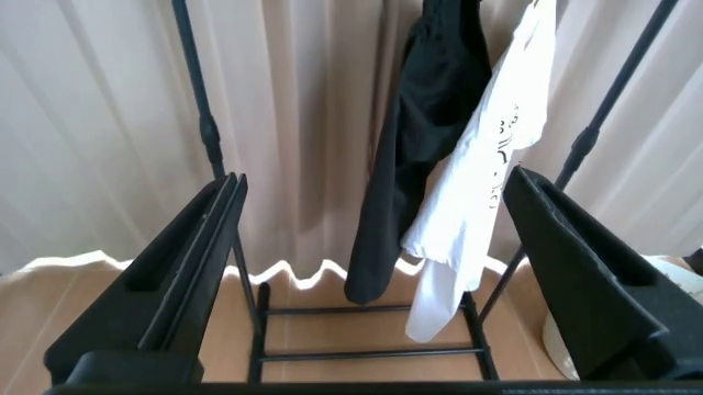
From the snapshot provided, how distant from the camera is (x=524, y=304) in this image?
1.329 m

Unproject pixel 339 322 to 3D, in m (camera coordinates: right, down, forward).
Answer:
(-0.030, 0.446, 1.275)

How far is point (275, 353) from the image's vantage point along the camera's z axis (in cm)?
119.1

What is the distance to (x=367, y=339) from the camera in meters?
1.229

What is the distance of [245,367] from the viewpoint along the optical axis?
3.821 feet

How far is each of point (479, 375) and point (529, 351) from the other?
0.687ft

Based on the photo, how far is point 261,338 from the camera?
1.209m

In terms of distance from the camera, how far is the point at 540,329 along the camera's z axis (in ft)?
4.127

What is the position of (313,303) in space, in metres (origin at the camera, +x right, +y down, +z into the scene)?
(-0.131, 0.399, 1.342)

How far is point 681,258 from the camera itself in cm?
141.6

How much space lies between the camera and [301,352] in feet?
3.918

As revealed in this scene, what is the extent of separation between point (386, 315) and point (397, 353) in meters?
0.150

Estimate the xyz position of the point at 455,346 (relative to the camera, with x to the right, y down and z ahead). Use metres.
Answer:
(0.368, 0.512, 1.221)

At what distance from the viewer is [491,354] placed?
118.1cm
